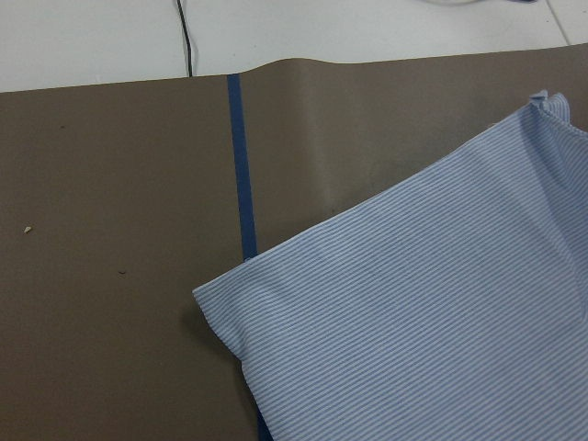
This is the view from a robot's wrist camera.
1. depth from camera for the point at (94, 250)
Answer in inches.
About 11 inches.
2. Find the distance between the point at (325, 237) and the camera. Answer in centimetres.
About 27 centimetres.
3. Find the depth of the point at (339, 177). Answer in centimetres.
About 32 centimetres.
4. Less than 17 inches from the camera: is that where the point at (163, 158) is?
Yes.
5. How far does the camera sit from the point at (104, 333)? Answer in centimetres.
About 27 centimetres.
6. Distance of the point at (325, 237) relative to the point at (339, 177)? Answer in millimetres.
About 61 millimetres.
